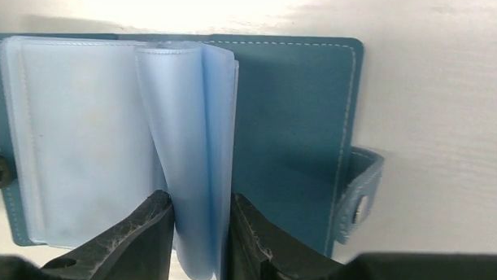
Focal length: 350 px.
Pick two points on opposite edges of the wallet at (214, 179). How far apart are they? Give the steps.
Physical span ≈ 15.9 cm
Edge pixels: (16, 178), (378, 181)
Span in pixels = √((378 − 16)² + (181 − 178)²) = 362 px
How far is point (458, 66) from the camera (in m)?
0.133
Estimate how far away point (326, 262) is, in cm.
7.5
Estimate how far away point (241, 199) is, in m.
0.130
